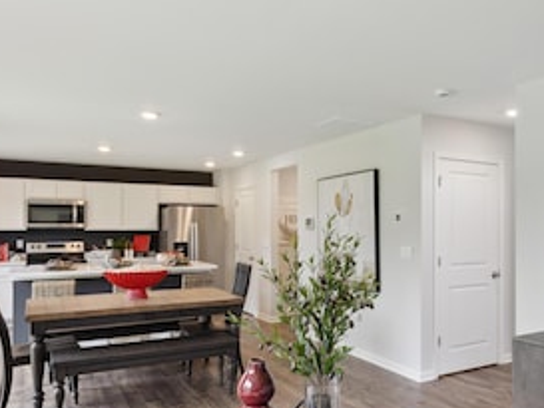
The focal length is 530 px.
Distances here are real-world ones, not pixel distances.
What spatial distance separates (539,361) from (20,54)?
3518 mm

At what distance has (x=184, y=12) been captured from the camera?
2.69m

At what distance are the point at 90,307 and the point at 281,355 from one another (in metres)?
3.03

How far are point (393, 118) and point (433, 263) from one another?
4.50ft

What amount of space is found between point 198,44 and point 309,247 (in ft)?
12.3

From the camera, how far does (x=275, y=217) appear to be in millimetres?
7757

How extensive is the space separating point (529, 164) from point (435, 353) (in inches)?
79.0

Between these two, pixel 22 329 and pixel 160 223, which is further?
pixel 160 223

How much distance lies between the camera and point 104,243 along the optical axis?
29.6 ft

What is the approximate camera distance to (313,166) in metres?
6.33

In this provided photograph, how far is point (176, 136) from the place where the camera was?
6264 mm

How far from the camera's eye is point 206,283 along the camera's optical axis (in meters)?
7.51

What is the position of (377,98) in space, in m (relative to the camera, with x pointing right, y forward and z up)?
(0.85, 4.09, 0.82)

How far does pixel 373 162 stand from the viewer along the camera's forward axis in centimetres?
519

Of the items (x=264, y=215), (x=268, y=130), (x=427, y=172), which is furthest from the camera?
(x=264, y=215)

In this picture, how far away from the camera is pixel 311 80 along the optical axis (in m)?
3.74

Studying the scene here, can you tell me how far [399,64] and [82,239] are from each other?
22.5 ft

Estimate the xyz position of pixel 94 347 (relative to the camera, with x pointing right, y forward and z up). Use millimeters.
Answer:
(-1311, 4447, -1124)

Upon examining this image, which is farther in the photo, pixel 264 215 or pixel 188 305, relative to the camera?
pixel 264 215

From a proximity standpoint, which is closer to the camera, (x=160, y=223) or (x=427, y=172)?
(x=427, y=172)

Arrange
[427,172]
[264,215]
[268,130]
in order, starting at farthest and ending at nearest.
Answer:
[264,215] > [268,130] > [427,172]

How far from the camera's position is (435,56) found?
3065 millimetres

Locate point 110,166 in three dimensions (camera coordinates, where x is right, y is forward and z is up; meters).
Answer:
(-2.39, 9.04, 0.57)
